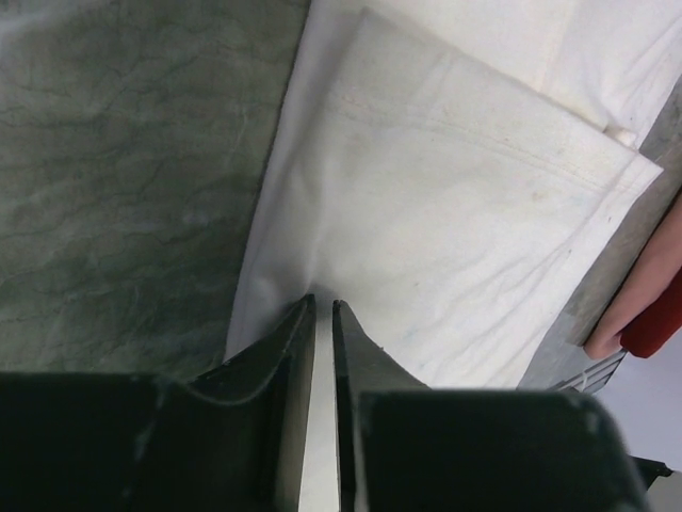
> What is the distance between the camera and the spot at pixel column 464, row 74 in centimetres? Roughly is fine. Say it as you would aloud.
thirteen centimetres
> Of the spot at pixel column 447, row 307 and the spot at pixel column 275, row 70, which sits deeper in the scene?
the spot at pixel column 447, row 307
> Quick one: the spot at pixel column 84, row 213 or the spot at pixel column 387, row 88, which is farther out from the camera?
the spot at pixel column 387, row 88
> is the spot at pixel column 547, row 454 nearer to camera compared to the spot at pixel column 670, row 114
yes
